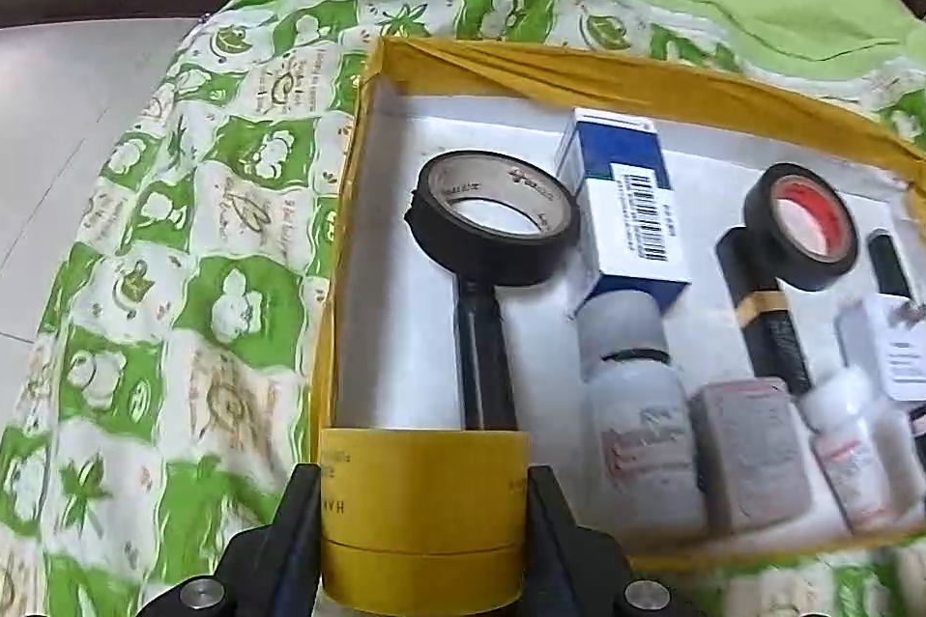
Q: Advising a photographer using on-camera flash on two matching objects: which risks being overexposed, the yellow cylinder near (420, 511) or the white bottle near (641, 433)?
A: the yellow cylinder
Q: Sweeping sideways from the photo's centre, which direction gets you to the edge without ever passing the white bottle near (641, 433), left or right?
A: left
Q: Which way would a fan aimed from the white bottle near (641, 433) at the yellow cylinder near (420, 511) push the air, right or left as seen by the camera?
A: left
